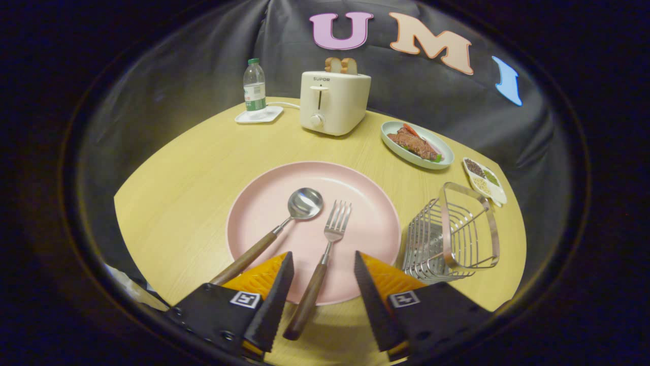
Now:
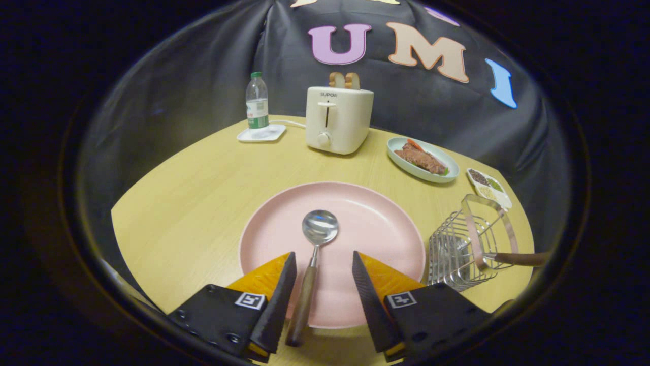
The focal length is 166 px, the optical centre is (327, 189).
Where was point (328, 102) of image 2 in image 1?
[321, 86]
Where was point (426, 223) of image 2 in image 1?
[411, 208]
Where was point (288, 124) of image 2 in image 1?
[286, 105]
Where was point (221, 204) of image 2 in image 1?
[216, 183]
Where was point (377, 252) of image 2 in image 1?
[356, 231]
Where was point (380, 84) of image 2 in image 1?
[381, 69]
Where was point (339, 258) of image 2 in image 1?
[319, 234]
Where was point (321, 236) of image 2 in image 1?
[304, 213]
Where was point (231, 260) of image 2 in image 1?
[221, 235]
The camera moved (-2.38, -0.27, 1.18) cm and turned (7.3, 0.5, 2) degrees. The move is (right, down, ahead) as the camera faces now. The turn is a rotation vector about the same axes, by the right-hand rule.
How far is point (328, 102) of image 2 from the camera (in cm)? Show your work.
Same point in image 1: (321, 86)
Lens distortion: too large to triangulate
Depth ≈ 29.9 cm
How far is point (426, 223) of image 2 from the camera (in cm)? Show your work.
Same point in image 1: (411, 208)
Lens distortion: too large to triangulate
Depth ≈ 23.0 cm
